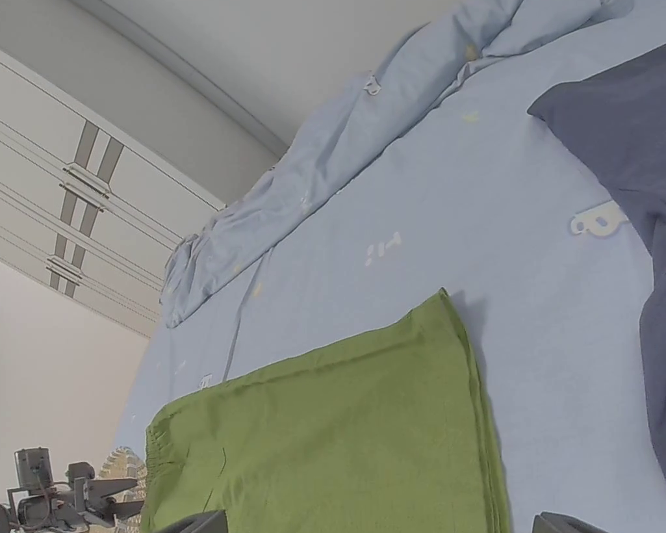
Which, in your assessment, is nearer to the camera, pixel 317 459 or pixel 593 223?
pixel 593 223

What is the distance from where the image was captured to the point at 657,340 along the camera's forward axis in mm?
124

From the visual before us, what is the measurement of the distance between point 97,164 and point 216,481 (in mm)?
1443

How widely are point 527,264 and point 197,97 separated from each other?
5.600 ft

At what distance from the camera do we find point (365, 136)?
0.57m

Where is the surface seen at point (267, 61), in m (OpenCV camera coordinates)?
(-0.295, -0.902, 1.417)

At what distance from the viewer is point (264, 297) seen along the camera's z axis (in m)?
0.57

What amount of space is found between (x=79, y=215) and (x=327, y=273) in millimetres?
1644

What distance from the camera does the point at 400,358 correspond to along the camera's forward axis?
249 millimetres

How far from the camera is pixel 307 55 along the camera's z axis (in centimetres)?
138.3

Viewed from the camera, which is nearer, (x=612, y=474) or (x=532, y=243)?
(x=612, y=474)

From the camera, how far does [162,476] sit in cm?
39.6

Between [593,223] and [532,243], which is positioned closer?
[593,223]

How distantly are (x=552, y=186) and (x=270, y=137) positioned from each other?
162.4 centimetres

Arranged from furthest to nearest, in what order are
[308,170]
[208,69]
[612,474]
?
[208,69] > [308,170] > [612,474]

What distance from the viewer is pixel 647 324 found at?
132mm

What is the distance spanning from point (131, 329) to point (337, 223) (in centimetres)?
239.0

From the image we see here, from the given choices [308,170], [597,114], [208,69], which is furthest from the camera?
[208,69]

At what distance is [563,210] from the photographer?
0.23 metres

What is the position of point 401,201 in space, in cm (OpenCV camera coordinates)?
(8.3, -8.2, 41.7)

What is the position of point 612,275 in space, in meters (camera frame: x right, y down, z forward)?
(0.175, -0.004, 0.172)

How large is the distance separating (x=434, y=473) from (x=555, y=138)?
1.043ft

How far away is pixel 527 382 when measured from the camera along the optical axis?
174mm
